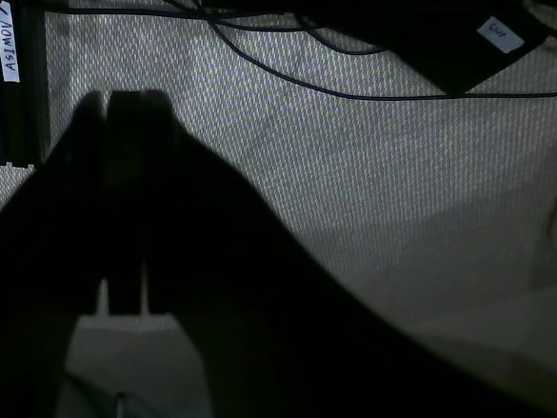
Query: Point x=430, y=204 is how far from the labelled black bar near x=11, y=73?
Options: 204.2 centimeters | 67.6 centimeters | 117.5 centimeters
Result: 67.6 centimeters
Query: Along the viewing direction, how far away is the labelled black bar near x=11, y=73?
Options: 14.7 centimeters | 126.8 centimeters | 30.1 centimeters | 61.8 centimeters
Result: 61.8 centimeters
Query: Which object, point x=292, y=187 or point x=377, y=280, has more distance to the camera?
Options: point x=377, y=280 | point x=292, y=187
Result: point x=377, y=280
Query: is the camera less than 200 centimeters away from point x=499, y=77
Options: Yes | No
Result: Yes
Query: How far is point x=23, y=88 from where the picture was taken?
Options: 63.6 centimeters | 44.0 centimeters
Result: 63.6 centimeters
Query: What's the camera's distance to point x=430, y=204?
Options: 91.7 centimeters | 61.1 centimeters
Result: 91.7 centimeters
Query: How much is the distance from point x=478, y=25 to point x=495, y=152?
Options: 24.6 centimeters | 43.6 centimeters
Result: 24.6 centimeters
